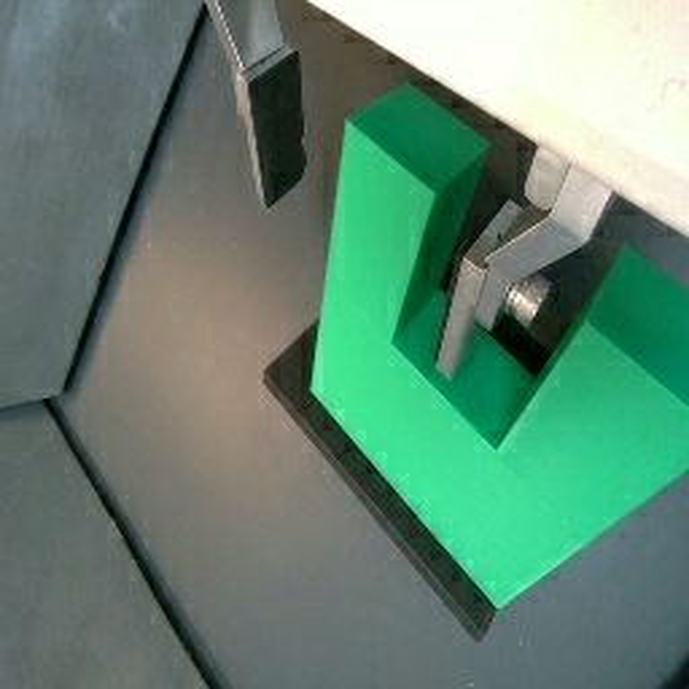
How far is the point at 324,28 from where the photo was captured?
0.219 m

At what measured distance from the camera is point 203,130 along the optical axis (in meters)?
0.253

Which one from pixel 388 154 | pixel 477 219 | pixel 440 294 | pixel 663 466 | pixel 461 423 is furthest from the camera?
pixel 477 219

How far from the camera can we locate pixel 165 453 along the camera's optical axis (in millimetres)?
267

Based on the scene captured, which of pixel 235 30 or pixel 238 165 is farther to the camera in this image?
pixel 238 165

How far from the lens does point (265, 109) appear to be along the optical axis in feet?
0.445

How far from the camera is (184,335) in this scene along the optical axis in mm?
260

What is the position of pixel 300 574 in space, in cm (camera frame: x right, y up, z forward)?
(-2.0, -9.4, 22.8)

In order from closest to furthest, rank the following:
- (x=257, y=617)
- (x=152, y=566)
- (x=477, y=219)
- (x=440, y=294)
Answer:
1. (x=440, y=294)
2. (x=477, y=219)
3. (x=257, y=617)
4. (x=152, y=566)

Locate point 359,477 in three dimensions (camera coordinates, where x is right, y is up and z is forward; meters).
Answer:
(0.009, -0.042, 0.175)

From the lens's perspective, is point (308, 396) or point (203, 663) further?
point (203, 663)

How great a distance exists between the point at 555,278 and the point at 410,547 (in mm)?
103

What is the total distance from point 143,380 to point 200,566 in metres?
0.097

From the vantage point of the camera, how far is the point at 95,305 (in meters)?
0.294

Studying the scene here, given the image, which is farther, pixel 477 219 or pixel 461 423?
pixel 477 219

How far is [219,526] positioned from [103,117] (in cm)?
19.7

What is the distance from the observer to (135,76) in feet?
0.811

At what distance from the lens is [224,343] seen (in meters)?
0.247

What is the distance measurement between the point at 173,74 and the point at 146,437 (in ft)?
0.563

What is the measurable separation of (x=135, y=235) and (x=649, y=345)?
0.917 feet

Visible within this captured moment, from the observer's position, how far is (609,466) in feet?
0.333

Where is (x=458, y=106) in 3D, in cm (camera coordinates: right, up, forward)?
(5.6, 8.2, 19.1)

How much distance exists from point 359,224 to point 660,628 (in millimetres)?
165
